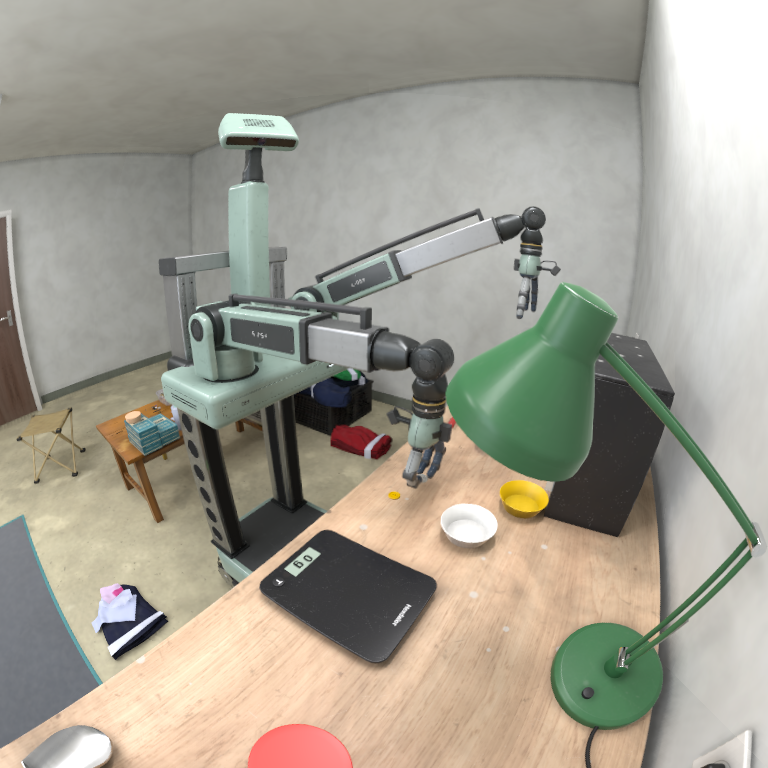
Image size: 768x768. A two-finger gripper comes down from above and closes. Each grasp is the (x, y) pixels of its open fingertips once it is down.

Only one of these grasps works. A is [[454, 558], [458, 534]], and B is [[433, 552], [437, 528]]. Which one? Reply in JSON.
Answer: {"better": "A", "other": "misses"}

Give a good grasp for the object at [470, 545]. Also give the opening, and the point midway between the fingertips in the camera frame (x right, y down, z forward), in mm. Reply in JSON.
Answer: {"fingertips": [[441, 542], [484, 548]], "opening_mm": 74, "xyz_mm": [132, 272, 572]}

